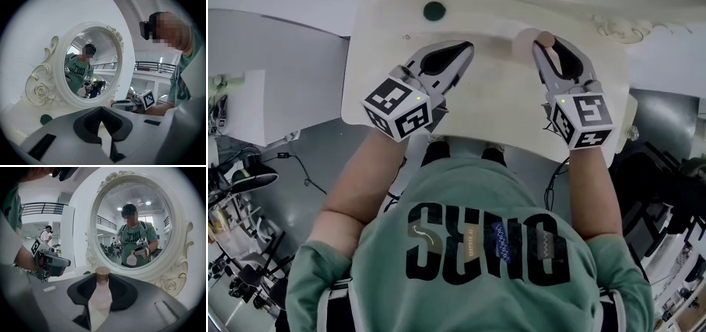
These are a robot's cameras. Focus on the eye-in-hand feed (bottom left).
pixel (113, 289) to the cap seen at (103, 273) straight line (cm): 3.9
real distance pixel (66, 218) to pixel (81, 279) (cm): 104.1
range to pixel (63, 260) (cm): 13.9
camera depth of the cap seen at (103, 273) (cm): 9.7
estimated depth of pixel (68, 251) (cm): 77.8
